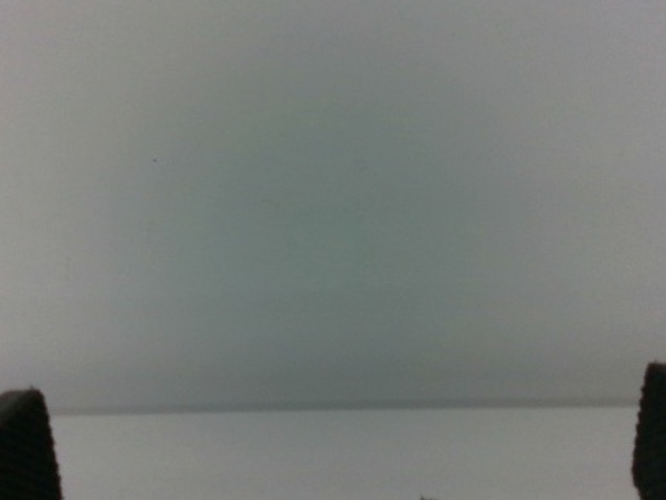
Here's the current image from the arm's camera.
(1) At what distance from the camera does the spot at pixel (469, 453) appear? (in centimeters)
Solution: 55.2
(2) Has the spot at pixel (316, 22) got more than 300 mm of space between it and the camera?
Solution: yes
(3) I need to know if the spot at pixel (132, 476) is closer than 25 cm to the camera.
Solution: no
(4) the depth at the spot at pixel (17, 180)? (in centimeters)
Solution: 62.4
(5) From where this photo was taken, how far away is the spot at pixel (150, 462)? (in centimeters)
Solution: 54.4
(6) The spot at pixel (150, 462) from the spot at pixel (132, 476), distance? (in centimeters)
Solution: 1.8
